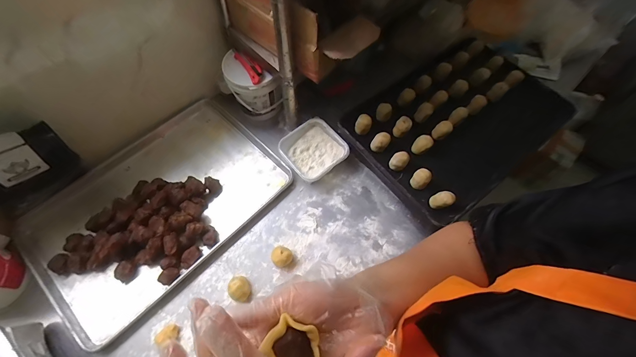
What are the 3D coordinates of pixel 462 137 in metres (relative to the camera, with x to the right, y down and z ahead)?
(0.411, -0.117, 0.842)

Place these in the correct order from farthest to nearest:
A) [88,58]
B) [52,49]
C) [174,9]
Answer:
1. [174,9]
2. [88,58]
3. [52,49]

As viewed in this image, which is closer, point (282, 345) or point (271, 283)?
point (282, 345)

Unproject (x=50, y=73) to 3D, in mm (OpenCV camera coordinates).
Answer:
(-555, -218, 612)

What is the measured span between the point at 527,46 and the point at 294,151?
93.5cm

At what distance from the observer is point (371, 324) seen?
270 millimetres

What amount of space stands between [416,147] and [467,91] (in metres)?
0.30

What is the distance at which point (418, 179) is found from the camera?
0.74 metres

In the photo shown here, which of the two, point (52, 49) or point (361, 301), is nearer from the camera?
point (361, 301)

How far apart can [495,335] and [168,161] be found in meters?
0.88

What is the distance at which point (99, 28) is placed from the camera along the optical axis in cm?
62.8

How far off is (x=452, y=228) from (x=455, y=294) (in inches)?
5.42

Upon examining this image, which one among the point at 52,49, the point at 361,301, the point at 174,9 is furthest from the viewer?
the point at 174,9

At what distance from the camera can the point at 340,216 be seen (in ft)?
2.63

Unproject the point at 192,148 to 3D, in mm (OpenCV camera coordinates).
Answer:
(-383, -91, 899)

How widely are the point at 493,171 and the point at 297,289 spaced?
0.80m

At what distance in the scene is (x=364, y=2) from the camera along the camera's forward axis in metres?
0.78

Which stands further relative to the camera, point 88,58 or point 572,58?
point 572,58

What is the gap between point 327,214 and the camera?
797mm

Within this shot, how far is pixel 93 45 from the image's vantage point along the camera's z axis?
64.1 centimetres

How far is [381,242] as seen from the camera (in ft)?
2.52

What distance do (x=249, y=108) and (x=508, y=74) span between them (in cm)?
81.8

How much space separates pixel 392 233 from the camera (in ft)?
2.56
